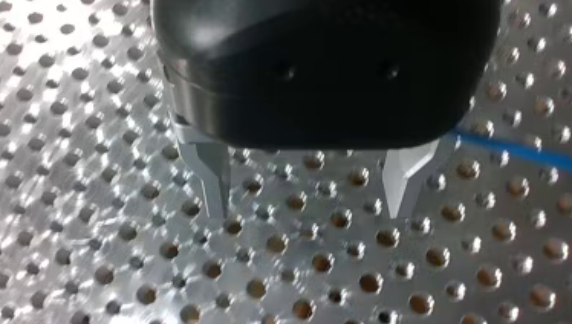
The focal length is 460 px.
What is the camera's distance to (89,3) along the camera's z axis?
0.238 metres

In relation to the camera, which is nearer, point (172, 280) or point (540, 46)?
point (172, 280)

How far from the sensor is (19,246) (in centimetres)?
19.5

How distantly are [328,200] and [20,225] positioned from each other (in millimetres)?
133

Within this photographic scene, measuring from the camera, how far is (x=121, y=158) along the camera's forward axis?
8.13 inches

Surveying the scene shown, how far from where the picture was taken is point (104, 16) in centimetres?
23.5

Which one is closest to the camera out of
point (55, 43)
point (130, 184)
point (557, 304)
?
point (557, 304)

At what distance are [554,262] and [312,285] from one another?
0.092 meters

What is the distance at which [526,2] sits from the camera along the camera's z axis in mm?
221

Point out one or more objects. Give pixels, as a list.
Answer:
- cable (528,153)

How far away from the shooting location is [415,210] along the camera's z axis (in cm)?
18.8

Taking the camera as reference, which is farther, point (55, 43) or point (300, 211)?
point (55, 43)

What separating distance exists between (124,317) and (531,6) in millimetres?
224

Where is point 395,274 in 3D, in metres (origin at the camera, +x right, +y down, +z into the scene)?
(0.043, 0.044, 0.180)

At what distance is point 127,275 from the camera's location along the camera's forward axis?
7.37 inches

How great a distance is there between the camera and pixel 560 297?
0.571 feet

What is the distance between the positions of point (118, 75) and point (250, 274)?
0.376ft

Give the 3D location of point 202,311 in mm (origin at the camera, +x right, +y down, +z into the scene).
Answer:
(-33, 59, 180)
